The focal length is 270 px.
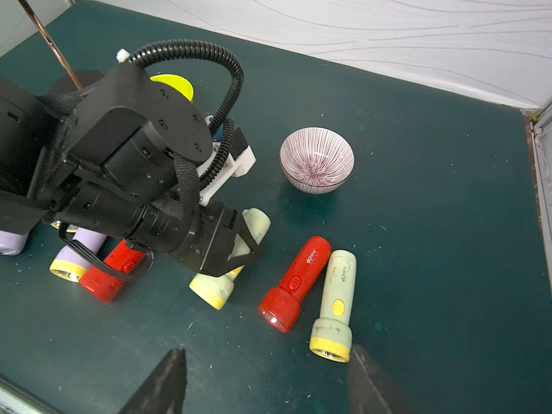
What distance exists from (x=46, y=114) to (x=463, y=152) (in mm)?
598

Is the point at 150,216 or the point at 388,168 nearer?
the point at 150,216

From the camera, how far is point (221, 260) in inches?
10.29

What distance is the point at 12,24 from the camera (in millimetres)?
633

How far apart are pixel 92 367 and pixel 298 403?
24.6 cm

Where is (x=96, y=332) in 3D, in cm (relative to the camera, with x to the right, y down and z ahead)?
(-22.7, 14.8, 32.8)

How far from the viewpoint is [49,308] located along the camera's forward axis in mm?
338

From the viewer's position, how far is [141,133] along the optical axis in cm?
15.8

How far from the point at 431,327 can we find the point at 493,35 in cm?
52.1

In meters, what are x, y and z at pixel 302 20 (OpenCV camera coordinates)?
(0.058, -0.398, 0.623)

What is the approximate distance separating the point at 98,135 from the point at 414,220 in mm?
429

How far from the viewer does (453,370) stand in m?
0.331

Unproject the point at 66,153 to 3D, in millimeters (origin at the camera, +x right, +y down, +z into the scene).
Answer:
(-122, -29, 150)

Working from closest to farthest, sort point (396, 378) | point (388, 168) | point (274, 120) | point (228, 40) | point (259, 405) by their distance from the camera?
point (259, 405), point (396, 378), point (388, 168), point (274, 120), point (228, 40)

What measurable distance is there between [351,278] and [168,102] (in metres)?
0.280

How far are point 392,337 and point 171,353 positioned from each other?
32.9cm

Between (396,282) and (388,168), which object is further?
(388,168)

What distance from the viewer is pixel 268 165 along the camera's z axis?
47.5 centimetres

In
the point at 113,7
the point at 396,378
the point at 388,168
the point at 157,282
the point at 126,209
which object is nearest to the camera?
the point at 126,209

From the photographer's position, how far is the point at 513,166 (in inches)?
19.70

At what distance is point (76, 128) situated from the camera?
0.153 metres

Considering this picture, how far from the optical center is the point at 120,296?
0.352 m
